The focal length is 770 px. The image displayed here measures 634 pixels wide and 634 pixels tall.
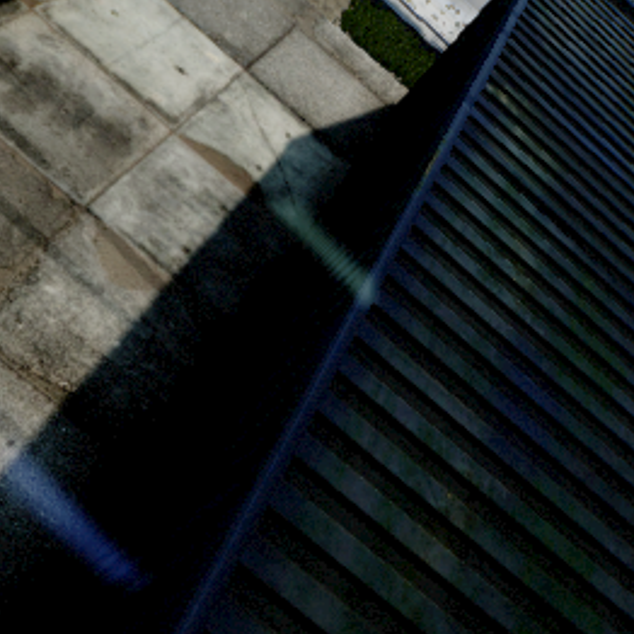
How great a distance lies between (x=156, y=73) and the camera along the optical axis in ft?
30.3

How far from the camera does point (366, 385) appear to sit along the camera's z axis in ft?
12.5

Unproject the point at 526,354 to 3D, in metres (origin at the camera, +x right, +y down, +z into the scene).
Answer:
(1.22, 0.24, 4.84)

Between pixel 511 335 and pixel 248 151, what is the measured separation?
5456mm

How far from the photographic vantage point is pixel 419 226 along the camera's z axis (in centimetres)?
493

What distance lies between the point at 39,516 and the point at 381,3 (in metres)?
11.6

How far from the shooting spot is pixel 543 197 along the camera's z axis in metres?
6.23

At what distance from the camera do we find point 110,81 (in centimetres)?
865

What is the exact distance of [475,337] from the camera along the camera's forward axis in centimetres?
461

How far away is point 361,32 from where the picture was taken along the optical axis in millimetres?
13046

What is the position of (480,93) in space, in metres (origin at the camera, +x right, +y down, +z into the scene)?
(1.29, -1.81, 6.69)

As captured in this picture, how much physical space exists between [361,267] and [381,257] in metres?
0.21

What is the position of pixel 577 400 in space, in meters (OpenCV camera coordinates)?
(1.54, 0.52, 4.89)

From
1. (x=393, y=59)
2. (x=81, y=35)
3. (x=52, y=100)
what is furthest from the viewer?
(x=393, y=59)

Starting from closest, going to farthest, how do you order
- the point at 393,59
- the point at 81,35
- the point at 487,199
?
the point at 487,199, the point at 81,35, the point at 393,59

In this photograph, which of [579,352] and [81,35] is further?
[81,35]

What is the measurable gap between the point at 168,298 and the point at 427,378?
12.6ft

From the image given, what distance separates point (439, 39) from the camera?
14.9 meters

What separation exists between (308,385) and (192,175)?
5690 mm

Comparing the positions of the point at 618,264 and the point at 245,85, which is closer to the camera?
the point at 618,264

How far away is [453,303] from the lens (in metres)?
4.72

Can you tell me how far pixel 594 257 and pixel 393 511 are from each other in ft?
11.5

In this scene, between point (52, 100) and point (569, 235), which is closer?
point (569, 235)
